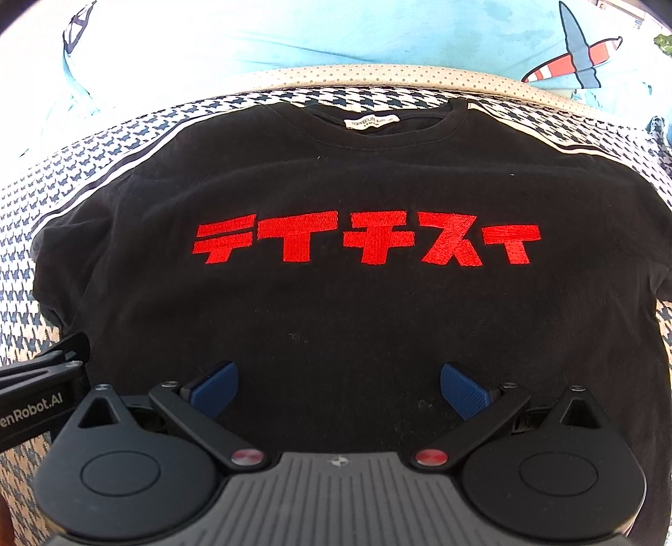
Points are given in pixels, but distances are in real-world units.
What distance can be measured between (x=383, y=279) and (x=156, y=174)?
0.19m

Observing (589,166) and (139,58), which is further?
(139,58)

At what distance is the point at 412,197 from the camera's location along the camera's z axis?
0.18 m

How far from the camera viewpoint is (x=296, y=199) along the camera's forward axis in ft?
0.59

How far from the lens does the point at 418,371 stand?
5.65 inches

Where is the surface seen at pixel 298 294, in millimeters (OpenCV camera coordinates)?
(-20, 1, 161)

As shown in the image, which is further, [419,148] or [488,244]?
[419,148]

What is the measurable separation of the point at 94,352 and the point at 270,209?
144 mm

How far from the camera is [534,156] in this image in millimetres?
198

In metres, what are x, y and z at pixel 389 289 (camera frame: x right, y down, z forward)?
(0.026, -0.001, 0.161)

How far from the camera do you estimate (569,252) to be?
0.17 metres

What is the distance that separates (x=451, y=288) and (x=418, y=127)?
0.13 metres

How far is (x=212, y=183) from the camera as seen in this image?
189 mm

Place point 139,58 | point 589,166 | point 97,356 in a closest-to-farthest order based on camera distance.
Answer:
point 97,356
point 589,166
point 139,58

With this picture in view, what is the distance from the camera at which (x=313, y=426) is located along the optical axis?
0.14 metres

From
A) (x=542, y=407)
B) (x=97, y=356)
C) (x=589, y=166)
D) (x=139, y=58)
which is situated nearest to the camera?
(x=542, y=407)

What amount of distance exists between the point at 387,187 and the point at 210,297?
12.2cm

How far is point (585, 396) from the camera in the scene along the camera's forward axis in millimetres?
67

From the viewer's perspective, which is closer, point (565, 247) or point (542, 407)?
point (542, 407)

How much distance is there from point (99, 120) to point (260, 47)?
219 mm

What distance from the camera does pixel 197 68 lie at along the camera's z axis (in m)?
0.25

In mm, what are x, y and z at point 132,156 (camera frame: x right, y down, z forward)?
(-181, -119, 212)

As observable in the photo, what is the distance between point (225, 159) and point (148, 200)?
6.3cm
